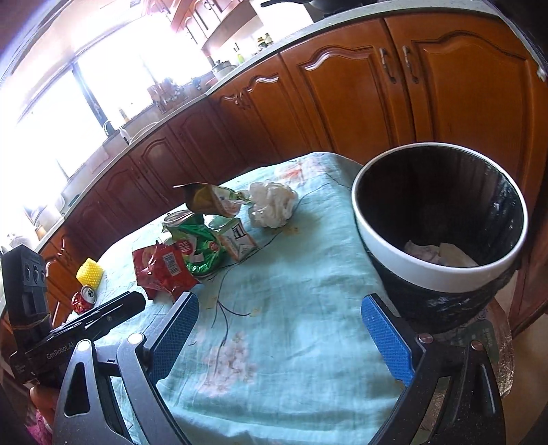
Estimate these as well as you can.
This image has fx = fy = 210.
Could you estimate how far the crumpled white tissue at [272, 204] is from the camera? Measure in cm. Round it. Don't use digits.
Twenty-four centimetres.
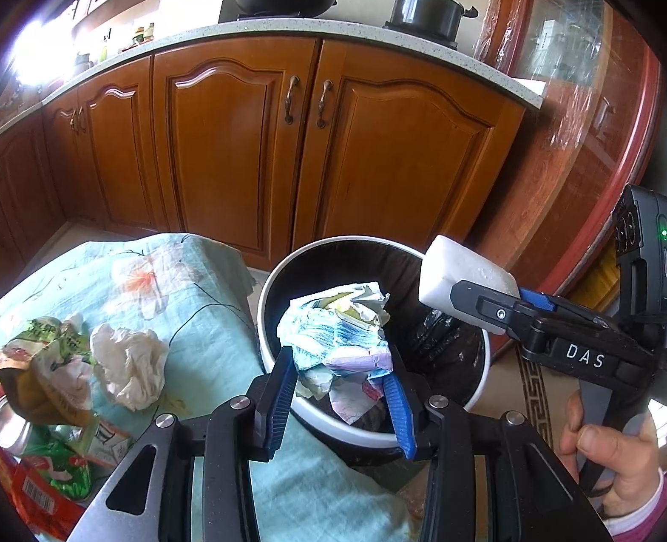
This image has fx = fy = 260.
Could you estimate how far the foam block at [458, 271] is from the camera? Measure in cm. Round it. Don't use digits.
Thirteen centimetres.
